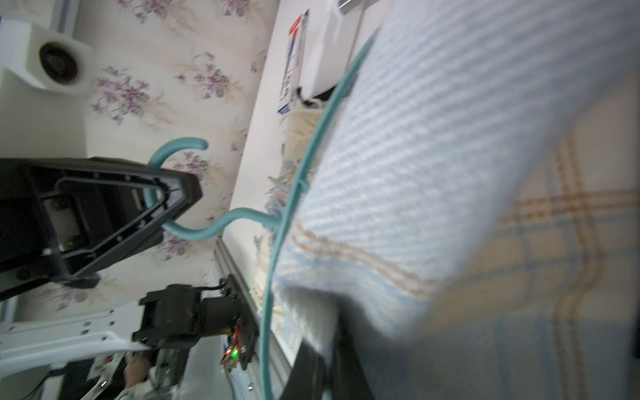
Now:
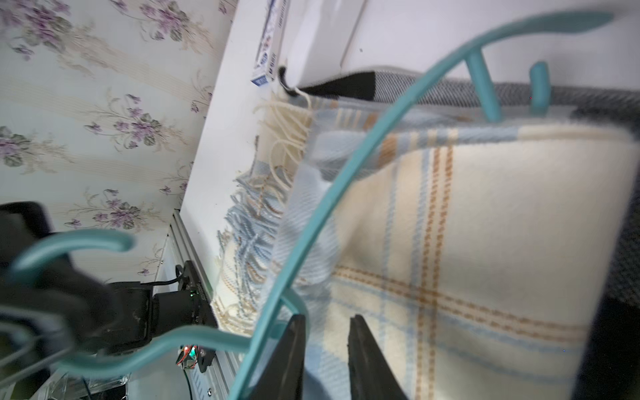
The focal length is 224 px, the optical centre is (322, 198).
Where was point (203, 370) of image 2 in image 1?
[244, 368]
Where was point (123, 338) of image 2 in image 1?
[179, 330]
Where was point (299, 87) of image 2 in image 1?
[312, 96]
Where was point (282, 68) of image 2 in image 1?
[299, 88]
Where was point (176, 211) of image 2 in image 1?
[219, 237]
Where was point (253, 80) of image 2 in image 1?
[279, 110]
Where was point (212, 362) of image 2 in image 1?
[252, 359]
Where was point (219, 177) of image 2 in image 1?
[255, 195]
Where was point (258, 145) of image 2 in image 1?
[284, 152]
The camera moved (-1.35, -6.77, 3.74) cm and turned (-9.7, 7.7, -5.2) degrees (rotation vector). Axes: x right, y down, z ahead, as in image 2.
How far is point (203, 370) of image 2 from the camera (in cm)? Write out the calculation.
Same point in image 1: (244, 368)
Lens distortion: small, but non-square pixels can throw off triangulation
Depth ~ 34.4 cm
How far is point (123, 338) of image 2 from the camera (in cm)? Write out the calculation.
Same point in image 1: (179, 330)
Lens distortion: small, but non-square pixels can throw off triangulation
Depth ~ 30.6 cm
